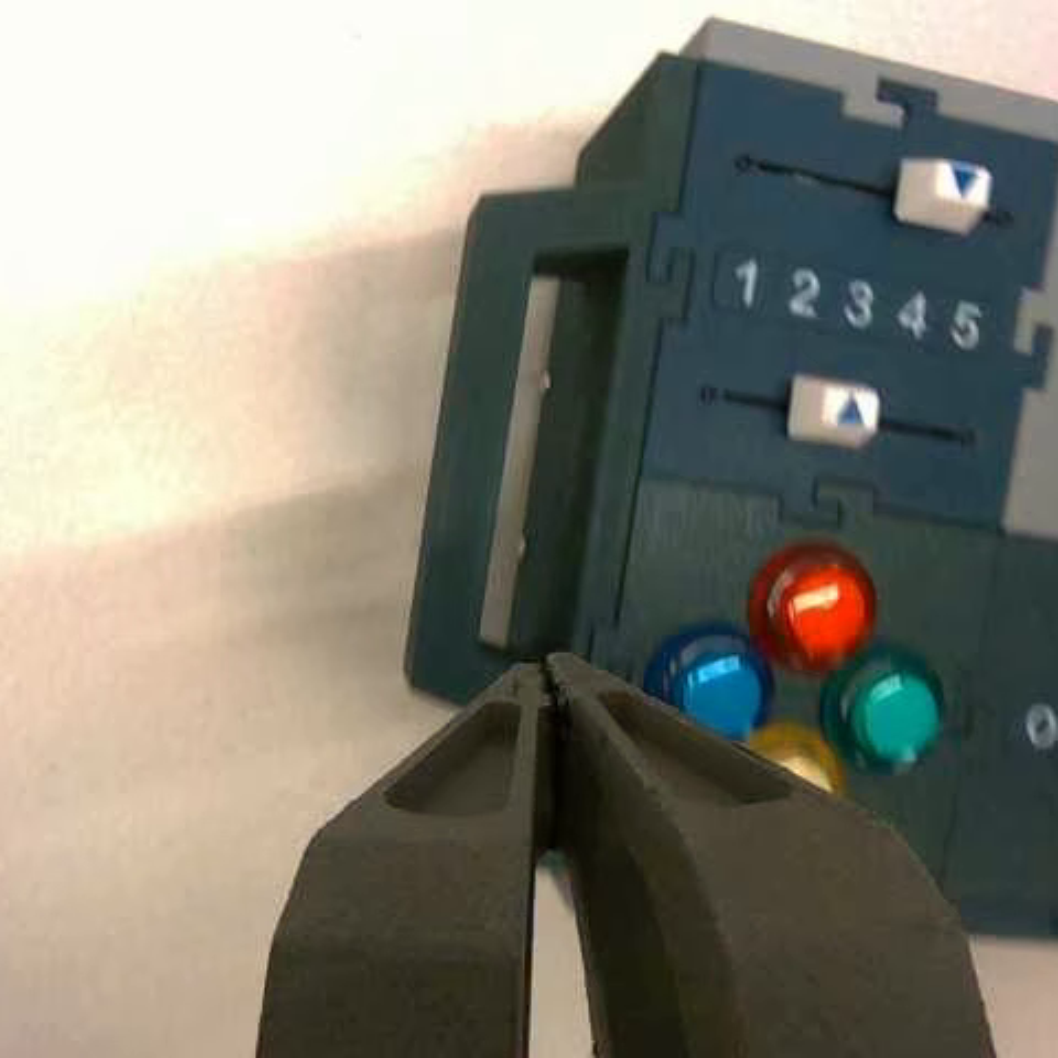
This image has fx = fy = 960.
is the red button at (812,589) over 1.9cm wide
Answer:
yes
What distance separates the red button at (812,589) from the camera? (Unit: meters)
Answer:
0.229
